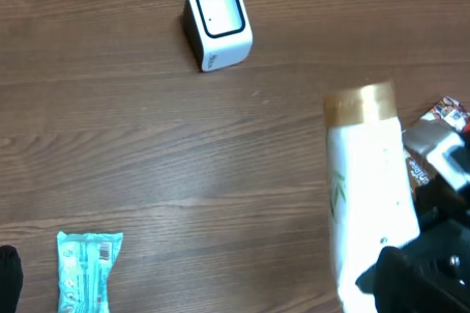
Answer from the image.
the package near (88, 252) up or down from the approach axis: down
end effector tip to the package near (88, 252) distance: 0.38 metres
